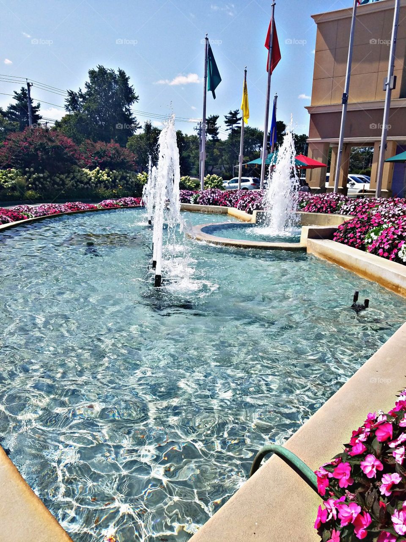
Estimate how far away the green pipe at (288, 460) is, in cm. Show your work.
Edges: (252, 462), (317, 478)
True size ≈ 35.2 cm
Size in the image = √((317 − 252)² + (478 − 462)²) = 67 px
Focal length ≈ 390 px
Distance = focal length × true size / size in the image = 390 × 35.2 / 67 = 204.9 cm
